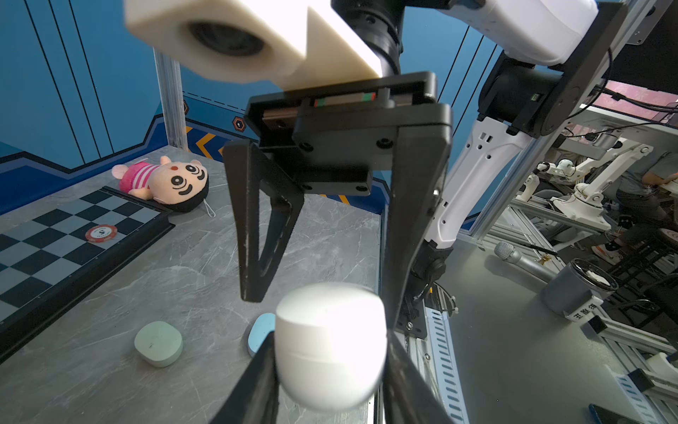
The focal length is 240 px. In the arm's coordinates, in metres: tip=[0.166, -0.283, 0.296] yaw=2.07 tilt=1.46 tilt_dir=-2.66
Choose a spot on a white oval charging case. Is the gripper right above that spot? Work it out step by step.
White oval charging case: pixel (331, 345)
Spot straight below the gripper: (328, 345)
Error right in the picture ≈ -0.004 m
Error up in the picture ≈ -0.014 m
Picture right, in the arm's axes = (cos(yaw), sin(yaw)) = (cos(2.07), sin(2.07)) = (-0.479, 0.878)
Picture up, in the arm's axes = (-sin(yaw), cos(yaw)) = (-0.878, -0.479)
Move = error right * picture right + error up * picture up = -0.004 * (-0.479, 0.878) + (-0.014) * (-0.878, -0.479) = (0.014, 0.003) m
Target = tip + move = (0.166, -0.283) + (0.014, 0.003) = (0.180, -0.280) m
Length of the move = sqrt(0.014^2 + 0.003^2) = 0.014 m
Lined up (within 0.02 m)? 0.014 < 0.02, so yes
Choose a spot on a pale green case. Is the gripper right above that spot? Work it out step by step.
Pale green case: pixel (158, 343)
Spot straight below the gripper: (328, 345)
Error right in the picture ≈ -0.171 m
Error up in the picture ≈ 0.121 m
Picture right, in the arm's axes = (cos(yaw), sin(yaw)) = (cos(2.07), sin(2.07)) = (-0.479, 0.878)
Picture up, in the arm's axes = (-sin(yaw), cos(yaw)) = (-0.878, -0.479)
Move = error right * picture right + error up * picture up = -0.171 * (-0.479, 0.878) + 0.121 * (-0.878, -0.479) = (-0.024, -0.208) m
Target = tip + move = (0.166, -0.283) + (-0.024, -0.208) = (0.142, -0.491) m
Length of the move = sqrt((-0.024)^2 + (-0.208)^2) = 0.209 m
Lined up (within 0.02 m)? 0.209 >= 0.02, so no
